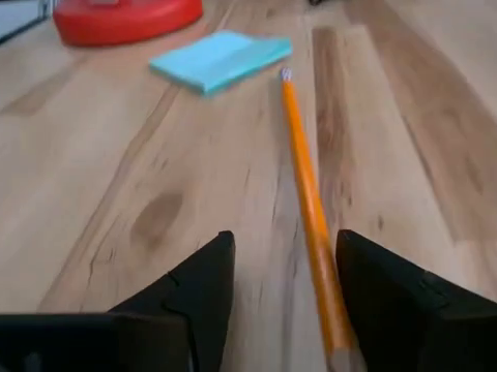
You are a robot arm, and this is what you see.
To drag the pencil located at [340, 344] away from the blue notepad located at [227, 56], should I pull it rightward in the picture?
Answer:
Yes.
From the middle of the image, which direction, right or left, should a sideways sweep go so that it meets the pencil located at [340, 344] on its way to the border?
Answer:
Right.
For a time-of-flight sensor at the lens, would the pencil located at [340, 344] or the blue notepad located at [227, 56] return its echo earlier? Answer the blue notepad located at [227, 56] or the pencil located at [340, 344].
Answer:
The pencil.
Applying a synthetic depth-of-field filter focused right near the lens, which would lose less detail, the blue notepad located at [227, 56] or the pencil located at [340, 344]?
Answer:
The pencil.
